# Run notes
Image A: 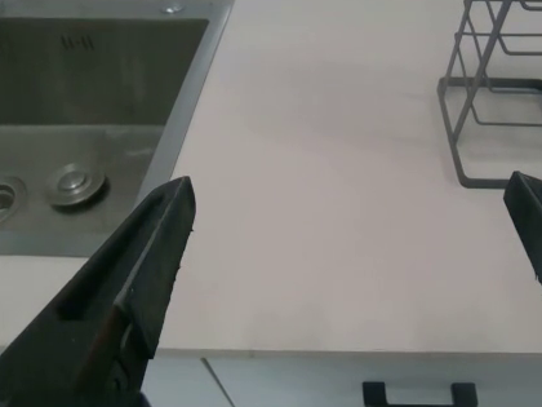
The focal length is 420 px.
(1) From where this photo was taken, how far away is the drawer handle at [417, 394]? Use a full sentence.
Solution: Along the camera's viewing axis, the drawer handle at [417, 394] is 0.382 m out.
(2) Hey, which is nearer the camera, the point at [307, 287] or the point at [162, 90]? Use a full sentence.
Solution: Of the point at [307, 287] and the point at [162, 90], nearest the camera position is the point at [307, 287].
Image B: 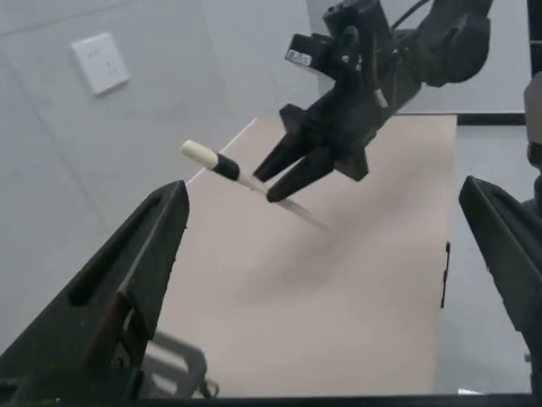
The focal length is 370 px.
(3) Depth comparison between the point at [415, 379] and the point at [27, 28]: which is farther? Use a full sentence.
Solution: Comparing the point at [27, 28] and the point at [415, 379], the more distant object is the point at [27, 28].
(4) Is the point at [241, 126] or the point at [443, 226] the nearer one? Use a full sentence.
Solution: For the point at [241, 126] versus the point at [443, 226], closer to the camera is the point at [443, 226].
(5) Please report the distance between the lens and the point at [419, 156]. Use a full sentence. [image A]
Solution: The range from the camera to the point at [419, 156] is 0.385 m.
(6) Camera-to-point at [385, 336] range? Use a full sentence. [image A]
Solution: The camera sees the point at [385, 336] at a depth of 0.279 m.
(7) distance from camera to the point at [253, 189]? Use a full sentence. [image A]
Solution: The camera depth at the point at [253, 189] is 0.375 m.
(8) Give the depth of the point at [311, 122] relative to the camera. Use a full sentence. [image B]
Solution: The z-distance from the camera to the point at [311, 122] is 0.429 m.
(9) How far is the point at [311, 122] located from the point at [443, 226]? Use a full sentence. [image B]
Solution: Between the point at [311, 122] and the point at [443, 226], the distance is 0.339 m.
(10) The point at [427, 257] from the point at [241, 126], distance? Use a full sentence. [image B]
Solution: The vector from the point at [427, 257] to the point at [241, 126] has a length of 0.742 m.
